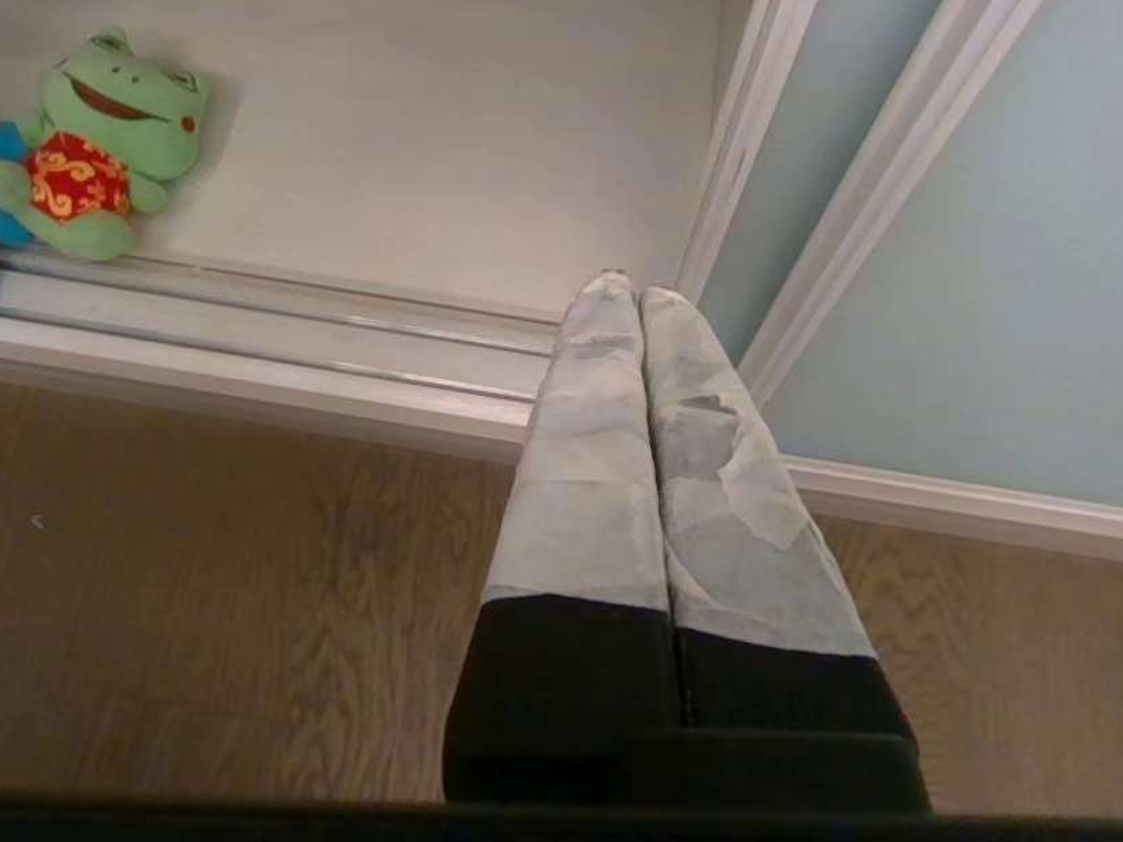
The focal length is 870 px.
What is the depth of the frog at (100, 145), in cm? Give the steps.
Real size ≈ 17.2 cm
Endpoints: (39, 238), (154, 64)
Size in pixels = √((154 − 39)² + (238 − 64)²) = 209 px
Depth = focal length × real size / size in pixels = 870 × 17.2 / 209 = 71.6 cm
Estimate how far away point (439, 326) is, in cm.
75.3
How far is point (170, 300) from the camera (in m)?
0.75
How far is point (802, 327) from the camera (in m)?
0.50
